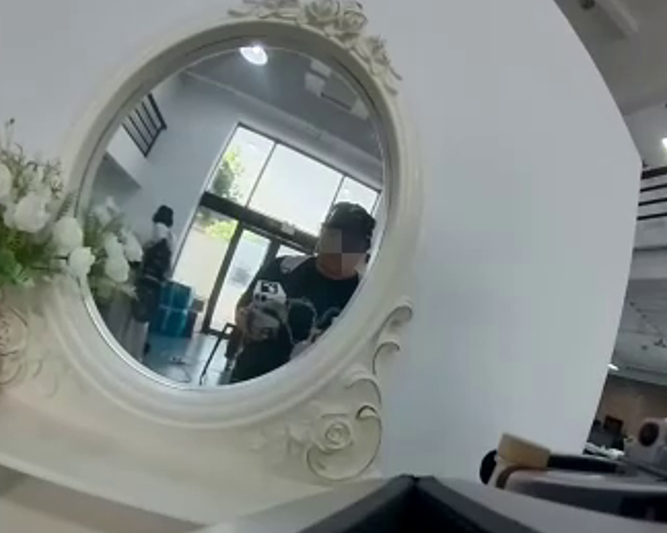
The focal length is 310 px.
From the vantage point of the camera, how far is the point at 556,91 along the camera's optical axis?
27.27 inches

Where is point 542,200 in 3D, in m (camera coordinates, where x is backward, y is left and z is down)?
(-0.622, -0.471, -0.173)

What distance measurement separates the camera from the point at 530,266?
0.59m

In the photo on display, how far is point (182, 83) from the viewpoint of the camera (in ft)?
1.60

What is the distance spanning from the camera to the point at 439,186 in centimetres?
54.2

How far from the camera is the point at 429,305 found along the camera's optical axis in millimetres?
509

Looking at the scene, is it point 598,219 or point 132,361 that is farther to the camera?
point 598,219

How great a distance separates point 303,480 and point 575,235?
0.83m

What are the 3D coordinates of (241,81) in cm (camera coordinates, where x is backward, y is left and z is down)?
(-51.2, 16.1, -31.3)

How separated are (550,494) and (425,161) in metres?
0.54

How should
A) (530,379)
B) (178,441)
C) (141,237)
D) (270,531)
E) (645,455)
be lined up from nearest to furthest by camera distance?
(270,531) → (645,455) → (178,441) → (141,237) → (530,379)

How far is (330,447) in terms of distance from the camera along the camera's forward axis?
42.8cm

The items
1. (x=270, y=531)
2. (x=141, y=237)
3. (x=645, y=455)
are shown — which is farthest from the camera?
(x=141, y=237)

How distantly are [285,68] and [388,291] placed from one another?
42.2 centimetres

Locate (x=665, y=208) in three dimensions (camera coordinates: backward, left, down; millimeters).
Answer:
(-2342, -3661, -885)

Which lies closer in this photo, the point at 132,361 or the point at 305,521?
the point at 305,521

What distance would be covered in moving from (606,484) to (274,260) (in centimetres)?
48.5

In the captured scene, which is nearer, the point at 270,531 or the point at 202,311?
the point at 270,531

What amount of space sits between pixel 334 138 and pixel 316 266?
22.2cm

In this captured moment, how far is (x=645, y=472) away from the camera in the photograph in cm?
10.0

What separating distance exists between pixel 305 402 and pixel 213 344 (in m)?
0.17

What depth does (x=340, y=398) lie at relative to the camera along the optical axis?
446mm

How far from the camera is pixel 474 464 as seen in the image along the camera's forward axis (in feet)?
1.65
